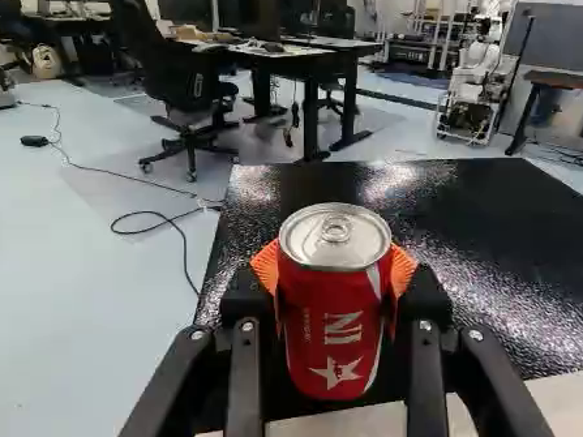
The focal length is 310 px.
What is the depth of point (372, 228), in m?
0.16
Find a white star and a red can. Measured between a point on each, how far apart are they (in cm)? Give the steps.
White star: at (346, 373), depth ≈ 16.9 cm
Red can: at (335, 245), depth ≈ 14.8 cm
Offset in the image plane ≈ 7.3 cm
Depth offset = 16.9 - 14.8 = 2.1 cm
Total distance = √(offset in the image plane² + depth offset²) = √(7.3² + 2.1²) = 7.6 cm
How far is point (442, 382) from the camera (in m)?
0.10
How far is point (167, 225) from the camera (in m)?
1.59
